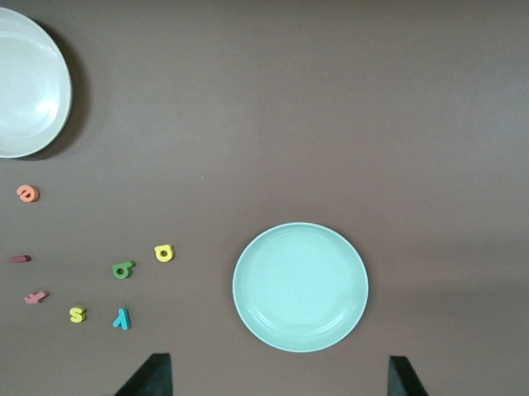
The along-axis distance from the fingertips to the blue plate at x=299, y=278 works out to 39 centimetres.
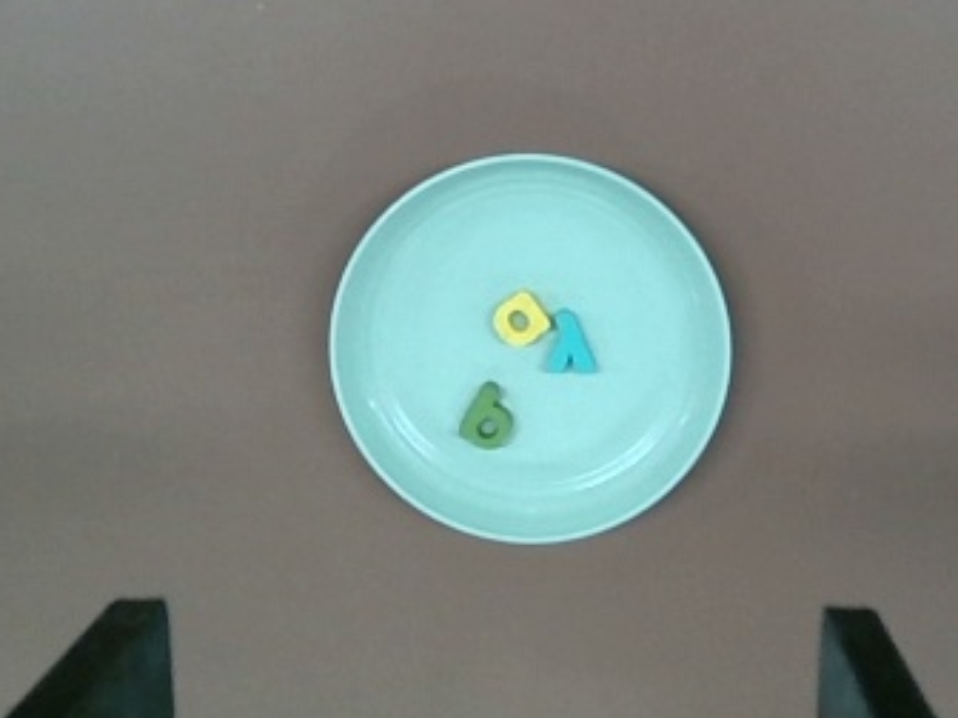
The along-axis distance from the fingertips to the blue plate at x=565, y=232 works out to 39 centimetres.
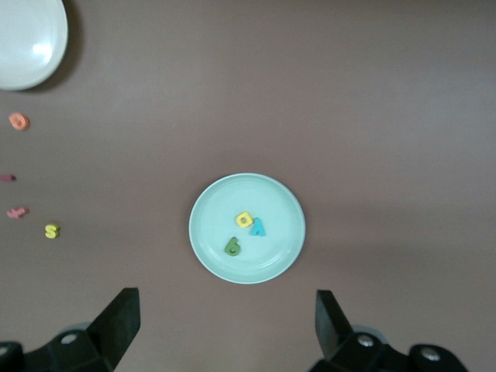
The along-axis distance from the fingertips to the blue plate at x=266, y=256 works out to 37 centimetres.
